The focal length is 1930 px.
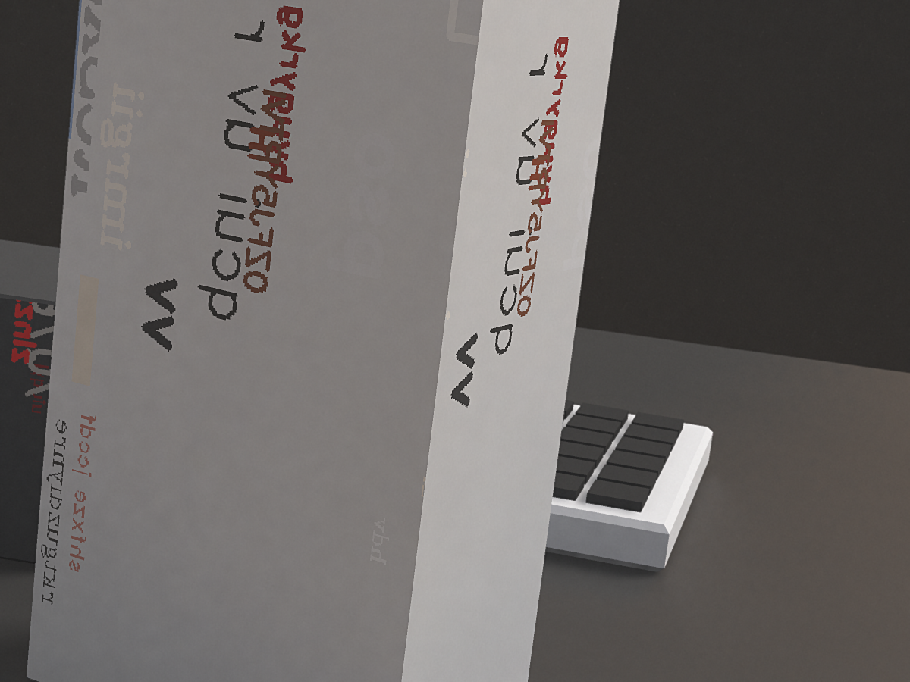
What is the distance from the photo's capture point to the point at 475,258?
0.359 meters

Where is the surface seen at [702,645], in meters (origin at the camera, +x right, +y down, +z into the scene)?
(0.062, 0.077, 0.487)

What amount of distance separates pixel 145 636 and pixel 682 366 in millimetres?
459

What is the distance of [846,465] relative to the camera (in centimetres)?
68.8

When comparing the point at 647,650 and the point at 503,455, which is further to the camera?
the point at 647,650

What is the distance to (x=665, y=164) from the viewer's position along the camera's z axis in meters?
1.117

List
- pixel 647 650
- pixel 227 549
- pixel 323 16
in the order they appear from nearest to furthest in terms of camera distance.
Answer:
pixel 323 16 → pixel 227 549 → pixel 647 650

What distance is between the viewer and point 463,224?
1.157 feet

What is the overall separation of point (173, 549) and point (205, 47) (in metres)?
0.101

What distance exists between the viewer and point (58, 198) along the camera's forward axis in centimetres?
116.0

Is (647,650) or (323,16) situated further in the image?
(647,650)

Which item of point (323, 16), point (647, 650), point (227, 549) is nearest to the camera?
point (323, 16)

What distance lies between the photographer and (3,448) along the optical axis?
0.481m

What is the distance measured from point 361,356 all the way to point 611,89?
0.771 metres

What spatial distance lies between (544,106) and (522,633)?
0.116 meters

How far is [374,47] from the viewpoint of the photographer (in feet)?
1.161

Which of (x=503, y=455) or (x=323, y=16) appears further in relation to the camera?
(x=503, y=455)

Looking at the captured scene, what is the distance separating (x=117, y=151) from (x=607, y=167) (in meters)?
0.754

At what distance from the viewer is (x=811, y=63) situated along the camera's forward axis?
1.097 metres

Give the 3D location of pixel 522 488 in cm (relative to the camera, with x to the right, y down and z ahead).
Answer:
(1.4, 3.0, 39.9)

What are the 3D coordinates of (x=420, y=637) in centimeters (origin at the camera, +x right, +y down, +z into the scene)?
(-0.7, 5.7, 37.1)

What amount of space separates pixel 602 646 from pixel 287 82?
0.182 meters

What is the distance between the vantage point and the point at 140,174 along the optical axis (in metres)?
0.383
